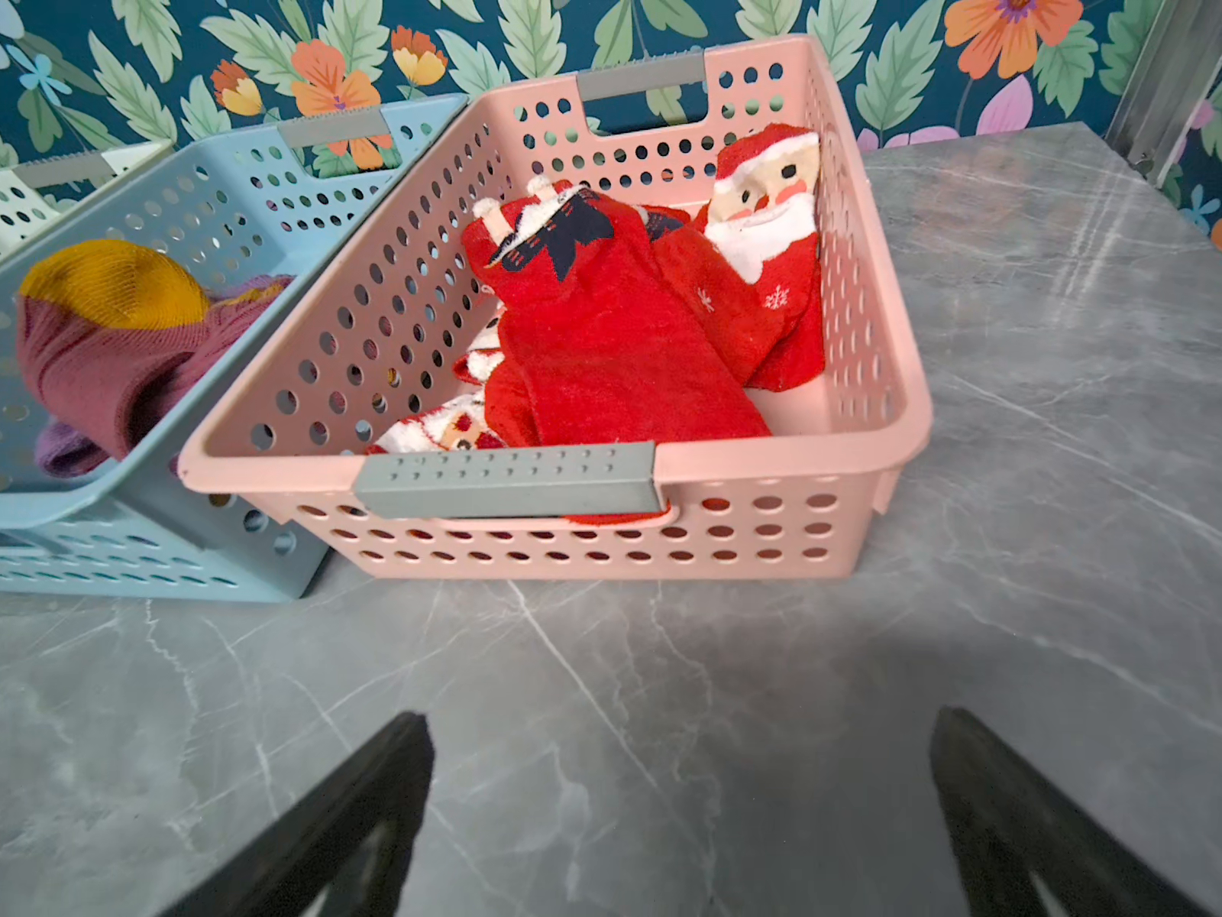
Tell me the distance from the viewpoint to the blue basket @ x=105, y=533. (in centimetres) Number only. 16.7
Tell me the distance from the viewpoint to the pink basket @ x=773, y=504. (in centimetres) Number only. 14.7
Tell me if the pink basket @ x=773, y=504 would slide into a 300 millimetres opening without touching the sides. yes
